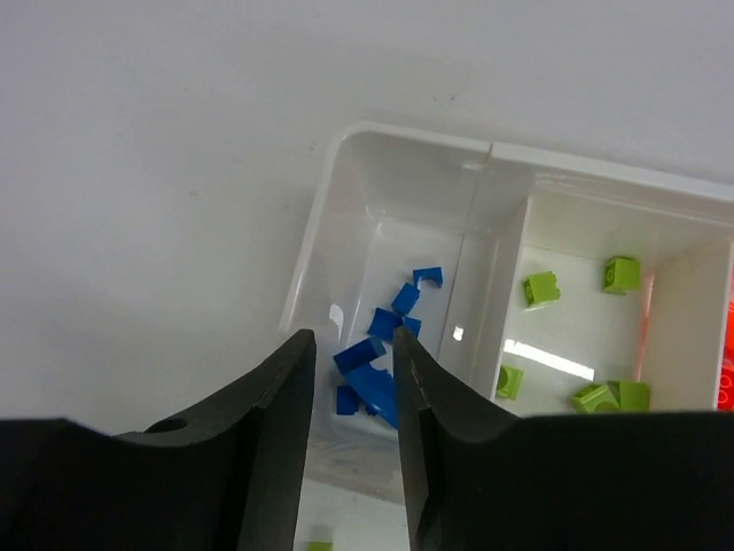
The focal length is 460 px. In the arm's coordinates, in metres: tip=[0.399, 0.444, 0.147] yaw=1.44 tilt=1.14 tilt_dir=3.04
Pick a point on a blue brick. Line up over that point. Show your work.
Blue brick: at (406, 299)
Where the gripper would land: (374, 363)
Offset right in the picture ~ 0.019 m
Offset up in the picture ~ 0.034 m
Picture right, in the arm's axes = (cos(yaw), sin(yaw)) = (cos(1.44), sin(1.44)) = (0.130, 0.991)
Picture up, in the arm's axes = (-sin(yaw), cos(yaw)) = (-0.991, 0.130)
Move = offset right * picture right + offset up * picture up = 0.019 * (0.130, 0.991) + 0.034 * (-0.991, 0.130) = (-0.031, 0.023) m
Target = tip + move = (0.399, 0.444) + (-0.031, 0.023) = (0.368, 0.467) m
Length of the move = sqrt((-0.031)**2 + 0.023**2) = 0.039 m
Lined up to begin with (within 0.02 m)? 0.039 >= 0.02, so no
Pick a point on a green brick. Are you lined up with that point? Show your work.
Green brick: at (623, 274)
Where the gripper would land: (374, 363)
Offset right in the picture ~ 0.135 m
Offset up in the picture ~ 0.043 m
Picture right, in the arm's axes = (cos(yaw), sin(yaw)) = (cos(1.44), sin(1.44)) = (0.130, 0.991)
Picture up, in the arm's axes = (-sin(yaw), cos(yaw)) = (-0.991, 0.130)
Move = offset right * picture right + offset up * picture up = 0.135 * (0.130, 0.991) + 0.043 * (-0.991, 0.130) = (-0.025, 0.139) m
Target = tip + move = (0.399, 0.444) + (-0.025, 0.139) = (0.374, 0.583) m
Length of the move = sqrt((-0.025)**2 + 0.139**2) = 0.141 m
Lined up (within 0.02 m)? 0.141 >= 0.02, so no
